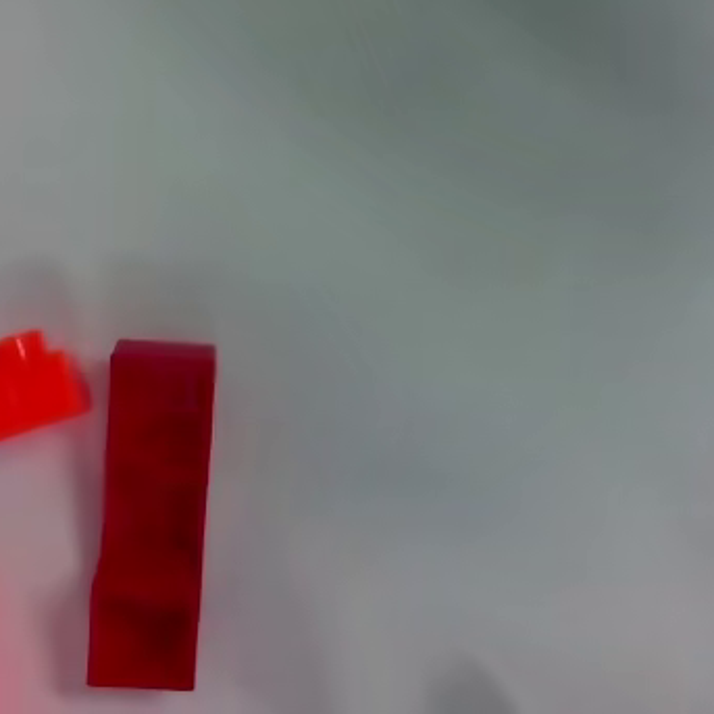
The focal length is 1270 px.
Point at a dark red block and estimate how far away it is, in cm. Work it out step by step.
Location: (161, 384)
Opposite edges: (105, 512), (205, 519)
Span in pixels = sqrt((205 - 105)^2 + (519 - 512)^2) = 100 px
Real span: about 1.5 cm
Depth = focal length * real span / span in pixels = 1270 * 1.5 / 100 = 19.1 cm
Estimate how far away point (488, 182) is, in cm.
20.1
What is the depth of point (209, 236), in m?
0.199
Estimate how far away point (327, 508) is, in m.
0.194
